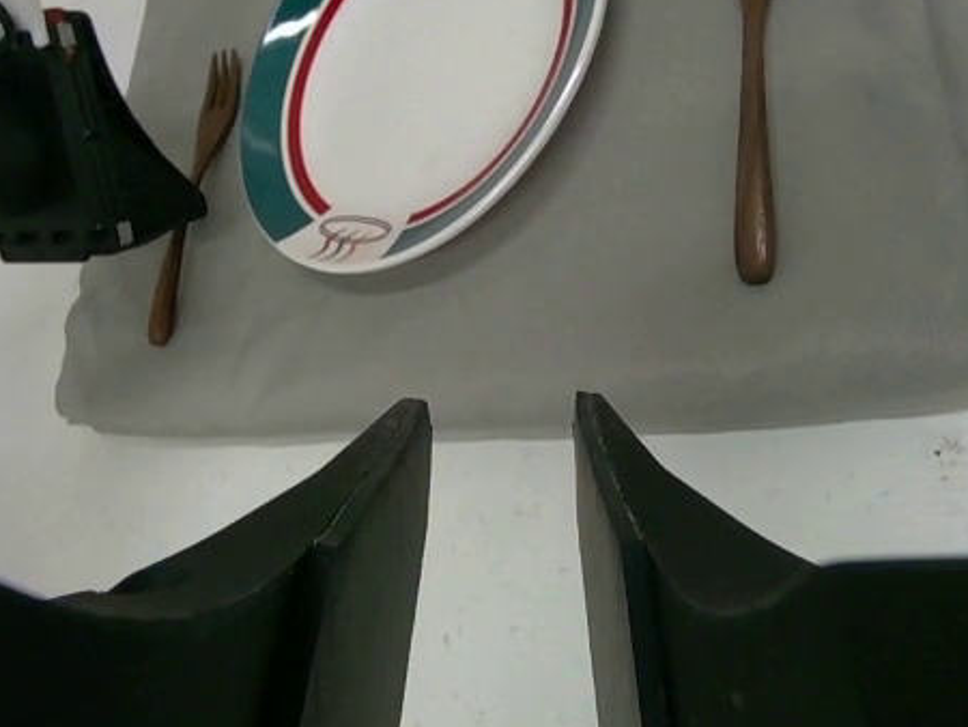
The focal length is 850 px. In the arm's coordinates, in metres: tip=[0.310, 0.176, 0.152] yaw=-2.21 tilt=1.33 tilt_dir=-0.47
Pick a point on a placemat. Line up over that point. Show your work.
Placemat: pixel (915, 106)
Spot straight below the gripper: (766, 512)
Gap right in the image ≈ 0.065 m
Gap up in the image ≈ 0.099 m
Image right, in the arm's axes = (cos(yaw), sin(yaw)) = (cos(-2.21), sin(-2.21)) = (-0.597, -0.803)
Image up, in the arm's axes = (-sin(yaw), cos(yaw)) = (0.803, -0.597)
Move = gap right × image right + gap up × image up = 0.065 × (-0.597, -0.803) + 0.099 × (0.803, -0.597) = (0.041, -0.111) m
Target = tip + move = (0.310, 0.176) + (0.041, -0.111) = (0.351, 0.065) m
Length of the move = √(0.041² + (-0.111)²) = 0.118 m
Lined up before moving (within 0.02 m)? 0.118 ≥ 0.02, so no
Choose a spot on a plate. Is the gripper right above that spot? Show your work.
Plate: pixel (431, 41)
Spot straight below the gripper: (766, 512)
Gap right in the image ≈ -0.115 m
Gap up in the image ≈ 0.208 m
Image right, in the arm's axes = (cos(yaw), sin(yaw)) = (cos(-2.21), sin(-2.21)) = (-0.597, -0.803)
Image up, in the arm's axes = (-sin(yaw), cos(yaw)) = (0.803, -0.597)
Move = gap right × image right + gap up × image up = -0.115 × (-0.597, -0.803) + 0.208 × (0.803, -0.597) = (0.236, -0.032) m
Target = tip + move = (0.310, 0.176) + (0.236, -0.032) = (0.546, 0.144) m
Length of the move = √(0.236² + (-0.032)²) = 0.238 m
Lined up (within 0.02 m)? 0.238 ≥ 0.02, so no
